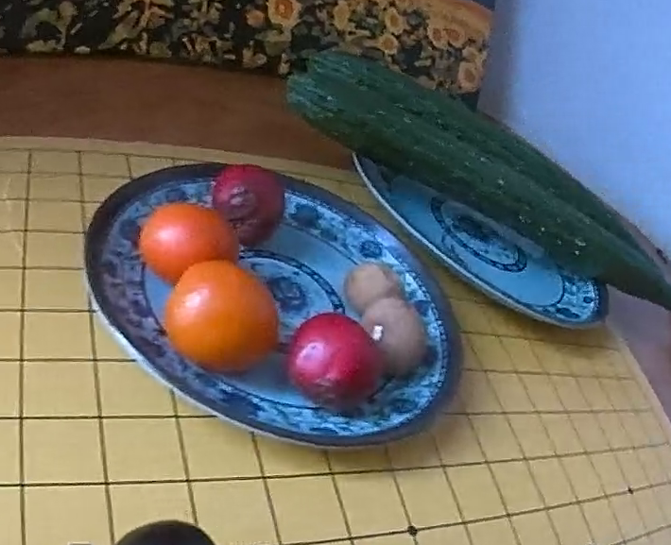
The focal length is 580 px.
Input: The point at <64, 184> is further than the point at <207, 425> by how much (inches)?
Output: 2.6 inches
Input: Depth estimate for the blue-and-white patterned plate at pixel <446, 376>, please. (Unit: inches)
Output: 8.4 inches
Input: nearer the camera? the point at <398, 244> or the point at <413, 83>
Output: The point at <398, 244>
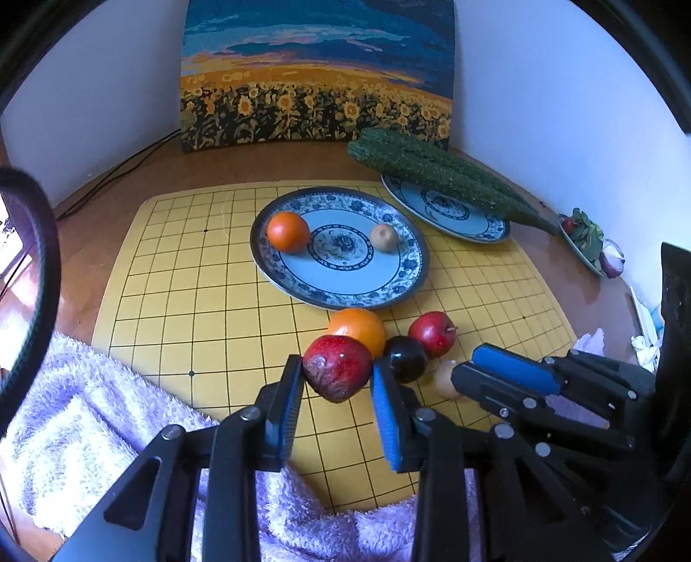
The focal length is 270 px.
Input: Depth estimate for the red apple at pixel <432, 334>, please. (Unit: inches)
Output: 6.1 inches
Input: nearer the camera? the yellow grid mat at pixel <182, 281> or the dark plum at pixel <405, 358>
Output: The dark plum
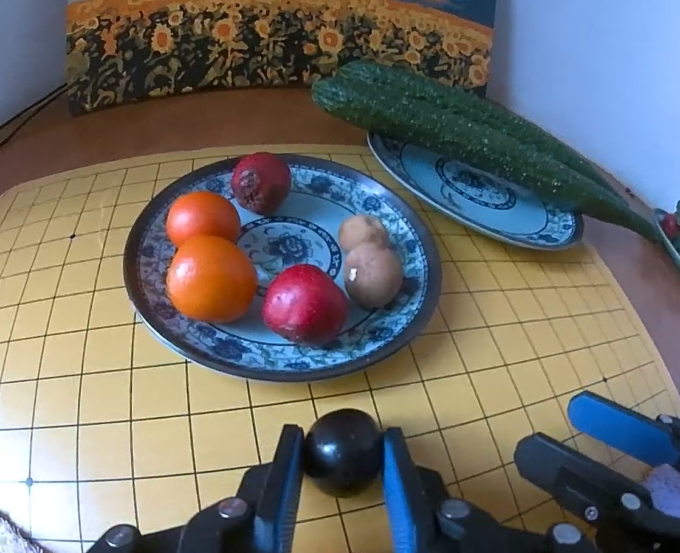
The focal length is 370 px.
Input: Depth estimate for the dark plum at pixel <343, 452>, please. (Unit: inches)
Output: 3.8 inches
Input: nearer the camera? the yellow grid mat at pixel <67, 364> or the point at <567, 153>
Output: The yellow grid mat at pixel <67, 364>
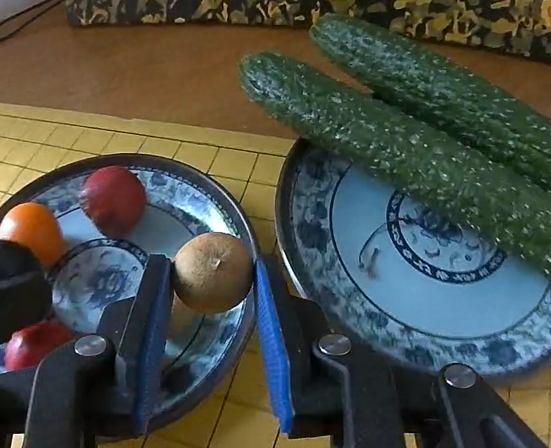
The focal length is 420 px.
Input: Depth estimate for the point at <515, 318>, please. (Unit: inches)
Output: 6.4 inches
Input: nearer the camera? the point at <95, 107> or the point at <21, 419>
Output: The point at <21, 419>
